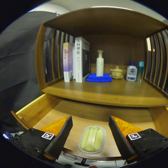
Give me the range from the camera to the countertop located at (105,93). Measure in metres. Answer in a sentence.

The countertop located at (105,93) lies at roughly 0.263 m from the camera.

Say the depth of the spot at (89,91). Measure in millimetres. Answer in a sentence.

Along the camera's viewing axis, the spot at (89,91) is 286 mm out.

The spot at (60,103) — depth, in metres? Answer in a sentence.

The spot at (60,103) sits 0.374 m from the camera.

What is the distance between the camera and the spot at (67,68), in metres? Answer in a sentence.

The spot at (67,68) lies at roughly 0.379 m from the camera.

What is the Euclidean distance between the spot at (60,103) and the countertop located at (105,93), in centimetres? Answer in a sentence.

The real-world distance between the spot at (60,103) and the countertop located at (105,93) is approximately 24.1 cm.

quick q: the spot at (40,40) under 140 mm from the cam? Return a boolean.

False

